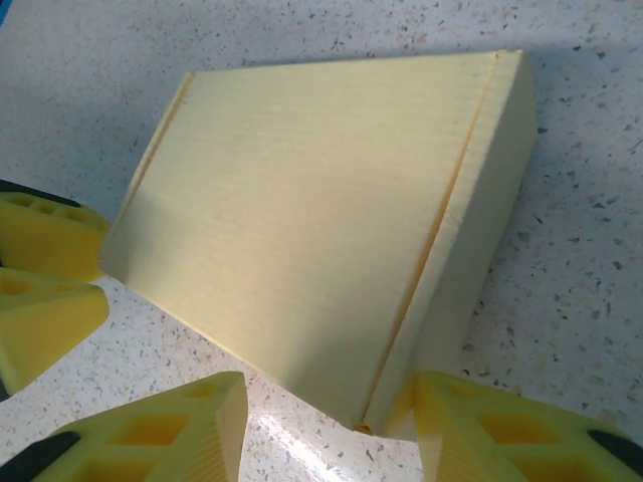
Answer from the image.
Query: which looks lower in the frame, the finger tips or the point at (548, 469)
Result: The point at (548, 469)
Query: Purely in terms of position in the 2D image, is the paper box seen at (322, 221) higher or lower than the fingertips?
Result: Higher
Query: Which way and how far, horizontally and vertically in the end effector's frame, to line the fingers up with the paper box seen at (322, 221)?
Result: 0.1 inches to the left, then 1.1 inches up
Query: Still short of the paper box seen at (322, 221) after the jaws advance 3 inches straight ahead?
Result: No
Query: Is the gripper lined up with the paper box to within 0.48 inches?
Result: No
